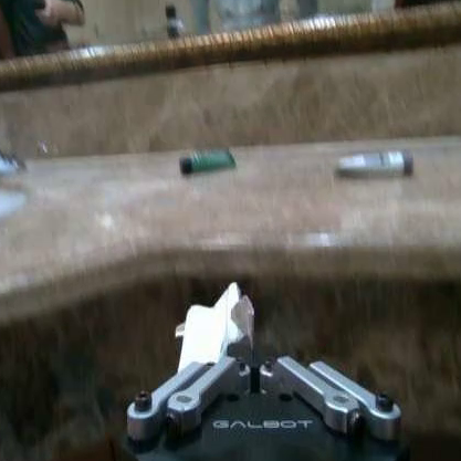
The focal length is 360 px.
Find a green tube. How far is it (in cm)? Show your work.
Location: (220, 159)
Endpoints: (180, 165), (233, 157)
Size in the image = √((233 - 180)² + (165 - 157)²) = 54 px
Real size ≈ 9.7 cm
Distance = focal length × real size / size in the image = 360 × 9.7 / 54 = 64.7 cm
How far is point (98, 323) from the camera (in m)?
0.43
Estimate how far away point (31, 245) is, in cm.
44.0
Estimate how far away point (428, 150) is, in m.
0.63
